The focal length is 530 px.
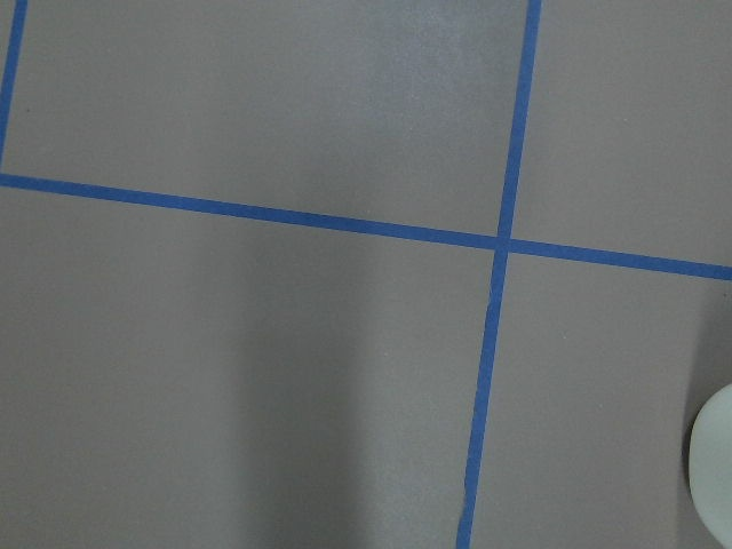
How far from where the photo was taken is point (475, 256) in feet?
1.296

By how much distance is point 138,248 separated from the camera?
0.409m

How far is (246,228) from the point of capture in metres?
0.405

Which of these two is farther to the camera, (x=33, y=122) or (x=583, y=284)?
(x=33, y=122)

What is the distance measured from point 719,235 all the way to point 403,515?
0.312m

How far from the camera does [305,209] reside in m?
0.403

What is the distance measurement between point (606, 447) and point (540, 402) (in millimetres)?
58

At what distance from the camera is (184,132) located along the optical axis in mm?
409

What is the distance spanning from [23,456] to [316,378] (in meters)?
0.238

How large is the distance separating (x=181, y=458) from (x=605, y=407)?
0.321 m

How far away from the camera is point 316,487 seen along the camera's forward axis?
397 mm

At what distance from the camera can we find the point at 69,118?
41.4cm

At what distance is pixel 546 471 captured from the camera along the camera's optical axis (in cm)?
38.9

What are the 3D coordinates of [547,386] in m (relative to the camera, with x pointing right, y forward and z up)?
(0.134, 0.390, -0.084)

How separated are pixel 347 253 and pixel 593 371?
0.202 meters

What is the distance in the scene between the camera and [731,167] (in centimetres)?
38.7

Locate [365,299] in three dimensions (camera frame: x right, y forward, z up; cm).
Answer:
(-0.1, 39.9, -2.0)

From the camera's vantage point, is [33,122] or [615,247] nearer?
[615,247]

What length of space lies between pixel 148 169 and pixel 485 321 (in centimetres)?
28.4

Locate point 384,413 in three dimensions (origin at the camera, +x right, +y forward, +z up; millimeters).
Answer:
(14, 396, -106)
